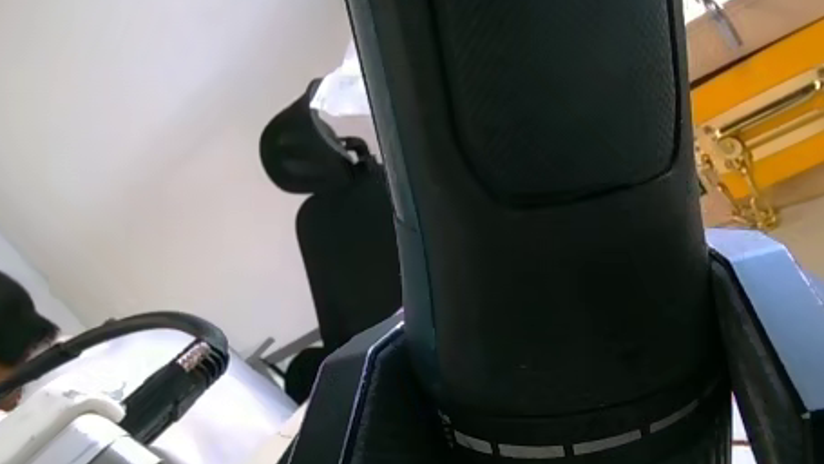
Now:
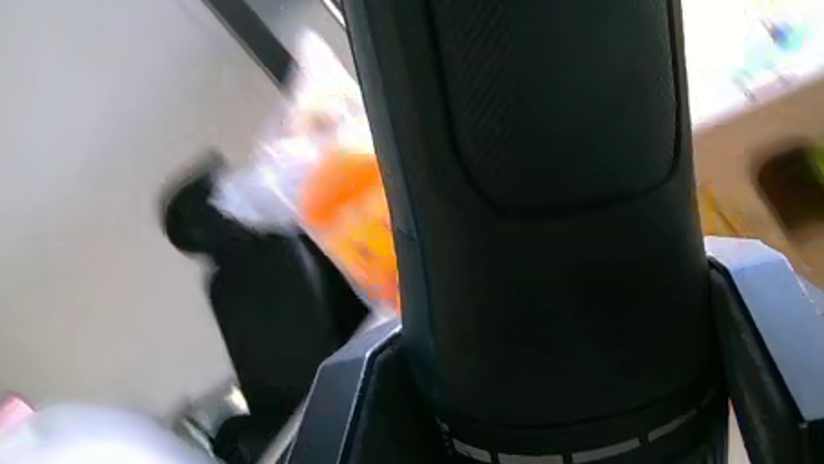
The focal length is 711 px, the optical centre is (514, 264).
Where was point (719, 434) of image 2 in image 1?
on the gripper
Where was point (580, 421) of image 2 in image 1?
on the gripper
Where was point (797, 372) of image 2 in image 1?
on the gripper
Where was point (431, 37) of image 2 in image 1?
on the gripper
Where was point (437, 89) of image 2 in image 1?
on the gripper
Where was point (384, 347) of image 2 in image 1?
on the gripper
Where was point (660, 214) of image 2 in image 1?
on the gripper
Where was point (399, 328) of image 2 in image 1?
on the gripper
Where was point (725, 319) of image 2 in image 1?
on the gripper
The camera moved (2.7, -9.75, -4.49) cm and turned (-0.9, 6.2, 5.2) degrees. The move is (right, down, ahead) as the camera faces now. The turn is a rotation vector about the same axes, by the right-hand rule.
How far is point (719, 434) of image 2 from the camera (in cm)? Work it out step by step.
In image 1: it moves with the camera, so can't triangulate
Depth ≈ 8.4 cm
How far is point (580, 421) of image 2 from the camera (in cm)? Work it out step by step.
In image 1: it moves with the camera, so can't triangulate
Depth ≈ 7.6 cm
